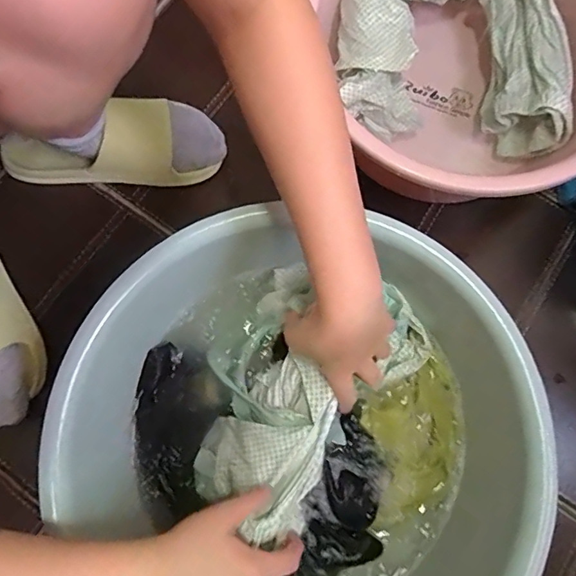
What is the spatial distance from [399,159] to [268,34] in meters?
0.196

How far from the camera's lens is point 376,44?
0.489m

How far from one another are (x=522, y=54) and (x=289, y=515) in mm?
528

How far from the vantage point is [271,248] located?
1.578 feet

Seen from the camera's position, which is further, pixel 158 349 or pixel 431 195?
pixel 431 195

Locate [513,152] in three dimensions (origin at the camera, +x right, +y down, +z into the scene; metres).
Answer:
(0.245, -0.147, 0.507)

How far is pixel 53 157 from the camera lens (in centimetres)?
54.6

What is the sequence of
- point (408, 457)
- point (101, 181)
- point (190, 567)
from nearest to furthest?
point (190, 567)
point (408, 457)
point (101, 181)

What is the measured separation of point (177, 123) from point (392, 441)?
418 mm

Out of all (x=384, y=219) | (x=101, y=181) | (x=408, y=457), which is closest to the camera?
(x=384, y=219)

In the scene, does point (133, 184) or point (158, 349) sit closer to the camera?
point (158, 349)

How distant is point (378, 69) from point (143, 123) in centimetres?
26.3

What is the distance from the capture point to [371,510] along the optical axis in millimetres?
453

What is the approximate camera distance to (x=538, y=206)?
1.925 feet

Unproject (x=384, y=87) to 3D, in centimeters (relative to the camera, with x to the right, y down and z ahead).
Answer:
(10.0, -20.8, 48.3)

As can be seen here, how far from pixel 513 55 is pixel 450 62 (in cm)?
6.8

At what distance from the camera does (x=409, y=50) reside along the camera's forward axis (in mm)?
484

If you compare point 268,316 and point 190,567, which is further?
point 268,316

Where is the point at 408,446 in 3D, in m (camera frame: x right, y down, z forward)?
(0.115, 0.150, 0.456)

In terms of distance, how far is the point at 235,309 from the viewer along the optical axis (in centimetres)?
48.8

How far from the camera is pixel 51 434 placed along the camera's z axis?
1.218 feet

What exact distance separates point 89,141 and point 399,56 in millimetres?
338

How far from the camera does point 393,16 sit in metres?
0.496
